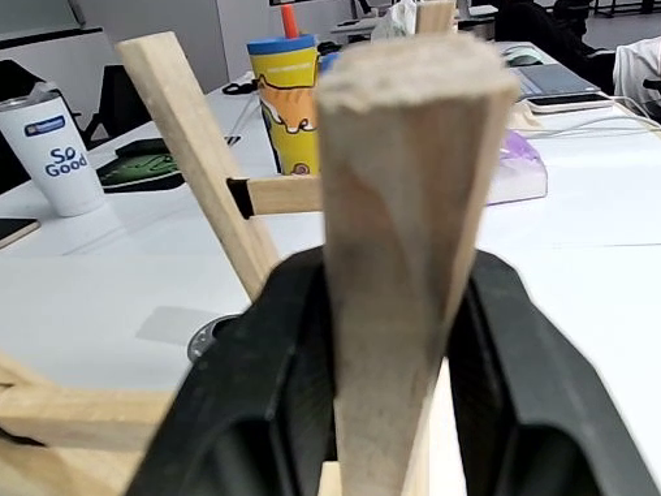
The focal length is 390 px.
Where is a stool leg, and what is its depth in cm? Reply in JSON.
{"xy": [393, 169], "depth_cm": 5.8}
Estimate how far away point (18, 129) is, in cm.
53.4
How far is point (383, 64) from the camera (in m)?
0.061
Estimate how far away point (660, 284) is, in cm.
33.6
